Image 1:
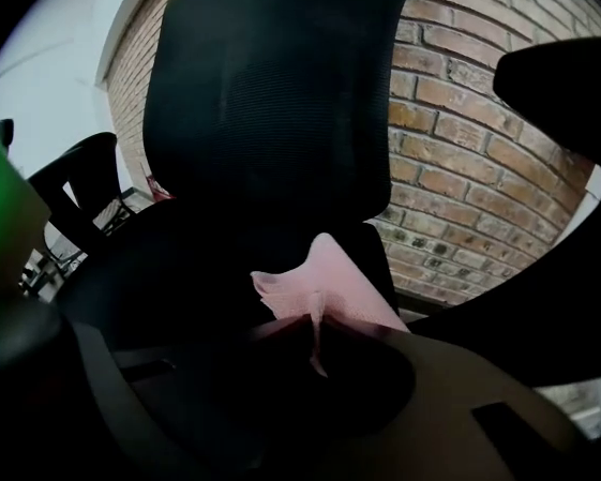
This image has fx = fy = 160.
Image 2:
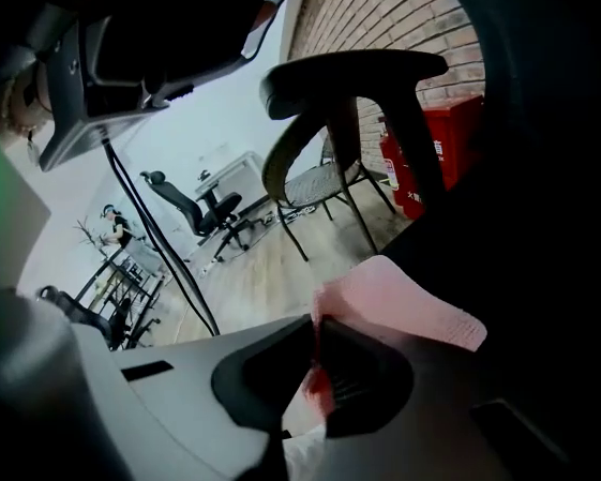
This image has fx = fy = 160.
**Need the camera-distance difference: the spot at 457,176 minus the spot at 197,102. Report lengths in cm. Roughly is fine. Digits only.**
-141

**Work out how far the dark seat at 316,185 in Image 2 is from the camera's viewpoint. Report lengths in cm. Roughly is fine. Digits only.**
75

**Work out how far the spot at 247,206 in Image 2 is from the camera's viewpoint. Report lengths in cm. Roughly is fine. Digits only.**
270

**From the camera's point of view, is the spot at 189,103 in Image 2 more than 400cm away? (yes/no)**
No.

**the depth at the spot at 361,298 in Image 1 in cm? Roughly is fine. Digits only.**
12

